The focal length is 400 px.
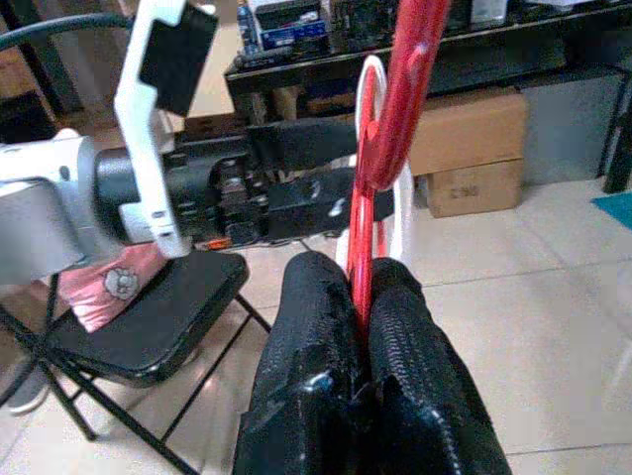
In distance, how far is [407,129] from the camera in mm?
63

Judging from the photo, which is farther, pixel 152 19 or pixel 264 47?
pixel 264 47

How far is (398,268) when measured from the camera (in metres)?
0.084

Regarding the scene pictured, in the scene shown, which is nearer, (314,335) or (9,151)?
(314,335)

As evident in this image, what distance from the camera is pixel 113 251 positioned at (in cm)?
20.8

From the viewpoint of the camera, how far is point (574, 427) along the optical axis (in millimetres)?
875

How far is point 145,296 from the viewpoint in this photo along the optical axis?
932 millimetres

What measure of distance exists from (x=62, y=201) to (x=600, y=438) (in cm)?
109.1

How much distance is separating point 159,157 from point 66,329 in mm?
930

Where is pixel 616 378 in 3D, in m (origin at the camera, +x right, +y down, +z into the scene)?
(0.699, 0.327, 0.924)

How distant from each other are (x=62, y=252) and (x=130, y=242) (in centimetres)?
3.0

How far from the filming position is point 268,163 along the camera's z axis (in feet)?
0.685

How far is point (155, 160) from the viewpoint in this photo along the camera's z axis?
0.175m

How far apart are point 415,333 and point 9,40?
8.87 inches

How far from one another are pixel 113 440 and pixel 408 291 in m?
1.221

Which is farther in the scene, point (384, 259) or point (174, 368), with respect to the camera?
point (174, 368)

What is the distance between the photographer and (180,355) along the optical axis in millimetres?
819

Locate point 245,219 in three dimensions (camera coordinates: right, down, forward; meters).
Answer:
(-0.033, -0.008, 0.185)

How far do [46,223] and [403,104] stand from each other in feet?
0.609

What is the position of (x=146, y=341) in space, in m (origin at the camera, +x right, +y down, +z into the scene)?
(-0.356, 0.218, 0.836)

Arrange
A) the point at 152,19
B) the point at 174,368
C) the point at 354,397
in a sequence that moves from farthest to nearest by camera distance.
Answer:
1. the point at 174,368
2. the point at 152,19
3. the point at 354,397

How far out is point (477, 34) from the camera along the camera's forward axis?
3.743ft

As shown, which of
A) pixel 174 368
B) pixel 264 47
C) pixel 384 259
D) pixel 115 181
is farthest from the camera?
pixel 264 47
